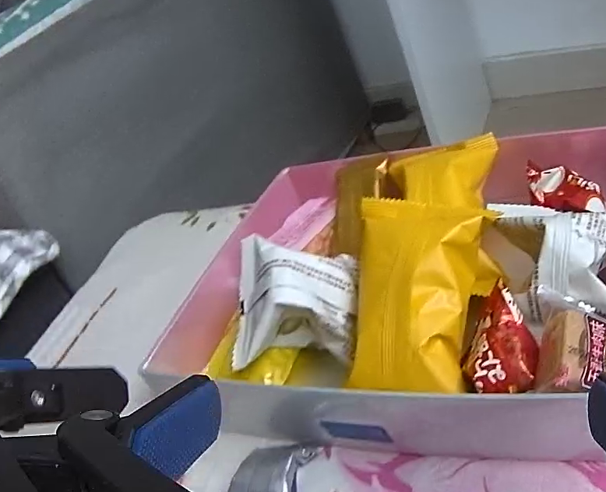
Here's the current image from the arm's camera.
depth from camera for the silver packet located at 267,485 Somewhere near 24.8 cm.
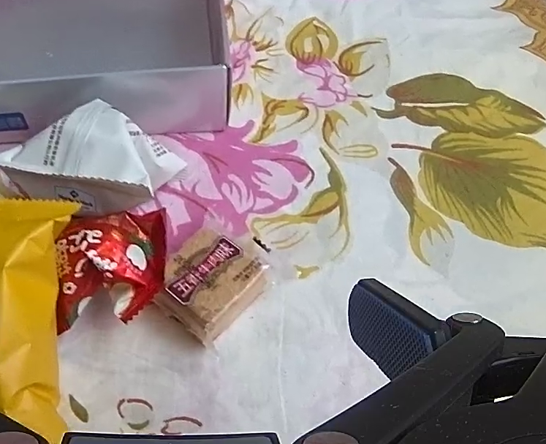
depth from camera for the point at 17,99 Somewhere near 25.4 cm.
